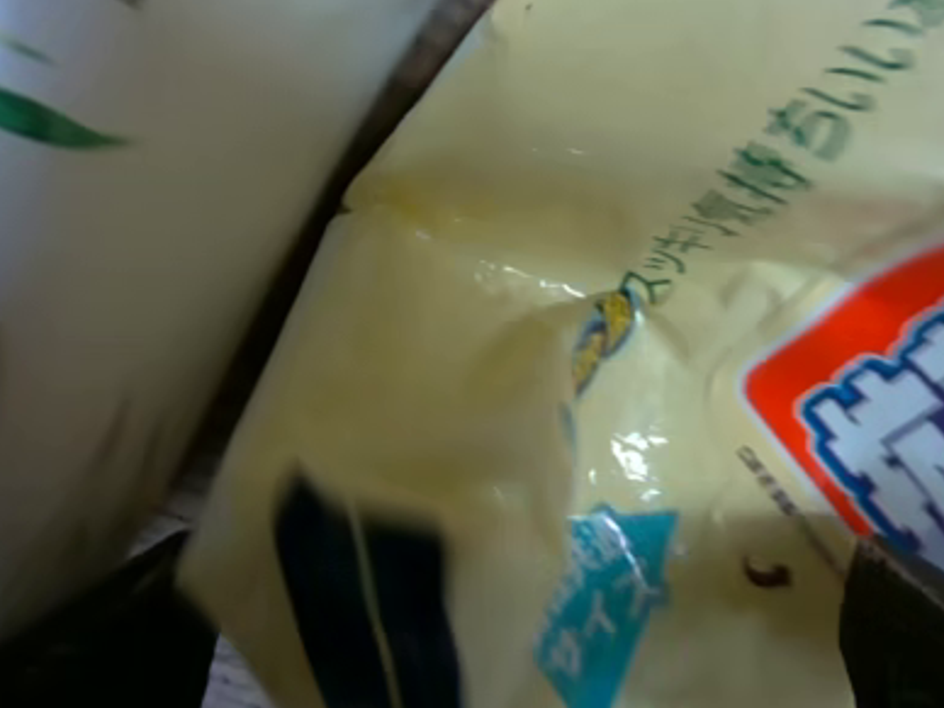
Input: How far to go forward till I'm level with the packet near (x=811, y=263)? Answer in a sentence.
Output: Counting only the direction the gripper points, the packet near (x=811, y=263) is ahead of the jaw tips by 1.3 cm.
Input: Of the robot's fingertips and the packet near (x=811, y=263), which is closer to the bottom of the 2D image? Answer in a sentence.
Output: The robot's fingertips are nearer the bottom of the 2D image than the packet near (x=811, y=263).
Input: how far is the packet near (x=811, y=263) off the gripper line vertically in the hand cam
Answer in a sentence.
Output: The up/down move of the end effector in its own frame that lines it up with the packet near (x=811, y=263) is 3.6 cm up.
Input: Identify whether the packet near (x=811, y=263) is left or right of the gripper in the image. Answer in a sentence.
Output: The packet near (x=811, y=263) is positioned to the gripper's right.
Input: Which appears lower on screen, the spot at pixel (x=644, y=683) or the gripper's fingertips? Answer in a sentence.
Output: The spot at pixel (x=644, y=683) is lower in the photo.
